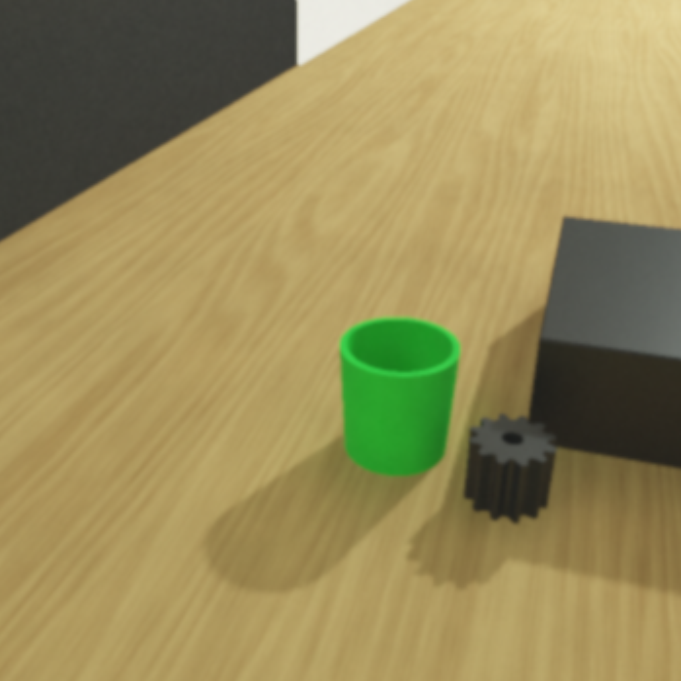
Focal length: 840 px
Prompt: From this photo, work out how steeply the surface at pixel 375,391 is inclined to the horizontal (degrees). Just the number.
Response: 87

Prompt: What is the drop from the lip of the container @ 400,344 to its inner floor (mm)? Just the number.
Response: 37

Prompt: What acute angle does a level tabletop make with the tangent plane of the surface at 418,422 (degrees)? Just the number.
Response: 87

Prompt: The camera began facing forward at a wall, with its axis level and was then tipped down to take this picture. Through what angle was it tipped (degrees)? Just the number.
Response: 29

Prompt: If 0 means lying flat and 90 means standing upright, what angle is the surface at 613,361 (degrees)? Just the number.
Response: 89

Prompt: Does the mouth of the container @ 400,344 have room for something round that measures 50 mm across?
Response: no

